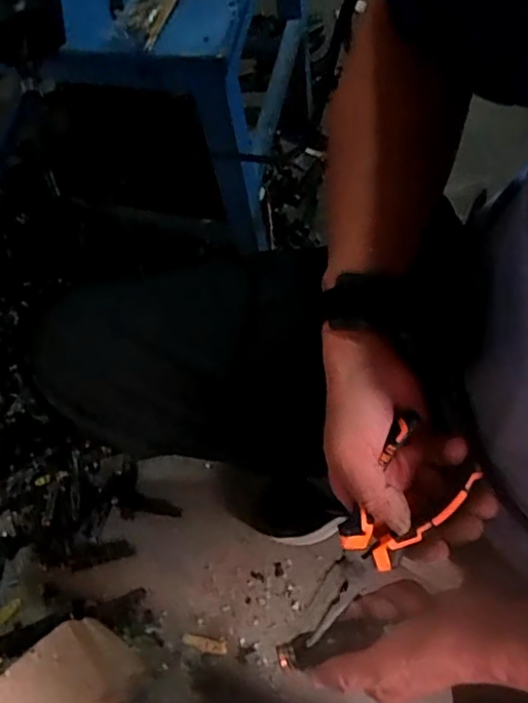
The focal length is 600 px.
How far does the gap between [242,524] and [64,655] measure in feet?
0.859

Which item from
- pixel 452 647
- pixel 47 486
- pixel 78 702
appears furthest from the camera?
pixel 47 486

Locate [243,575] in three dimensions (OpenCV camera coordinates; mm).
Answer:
(-25, 297, 774)

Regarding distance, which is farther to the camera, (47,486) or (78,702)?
(47,486)

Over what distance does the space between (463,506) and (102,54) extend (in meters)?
0.521

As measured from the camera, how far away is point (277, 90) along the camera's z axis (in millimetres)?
811

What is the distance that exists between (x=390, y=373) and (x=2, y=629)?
26.94 inches

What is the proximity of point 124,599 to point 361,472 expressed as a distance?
1.824ft

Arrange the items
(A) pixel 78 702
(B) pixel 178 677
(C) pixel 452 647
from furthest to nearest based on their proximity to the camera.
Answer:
(B) pixel 178 677 > (A) pixel 78 702 > (C) pixel 452 647

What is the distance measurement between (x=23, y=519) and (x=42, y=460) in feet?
0.277

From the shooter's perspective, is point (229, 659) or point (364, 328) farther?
point (229, 659)

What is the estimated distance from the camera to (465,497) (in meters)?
0.350

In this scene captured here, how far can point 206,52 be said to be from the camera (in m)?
0.585

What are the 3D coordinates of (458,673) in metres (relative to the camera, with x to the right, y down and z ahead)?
(0.112, 0.186, 0.329)

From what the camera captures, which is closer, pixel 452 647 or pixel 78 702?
pixel 452 647

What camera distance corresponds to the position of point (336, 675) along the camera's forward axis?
353 millimetres

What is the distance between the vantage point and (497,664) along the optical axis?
12.67 inches

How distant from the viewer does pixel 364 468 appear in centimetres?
34.8

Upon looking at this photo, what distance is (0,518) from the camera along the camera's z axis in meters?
0.844

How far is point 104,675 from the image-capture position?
26.57 inches

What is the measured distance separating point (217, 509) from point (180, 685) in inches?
8.65

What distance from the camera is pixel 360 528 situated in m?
0.362

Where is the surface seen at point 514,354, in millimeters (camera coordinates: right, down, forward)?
(145, 3, 342)
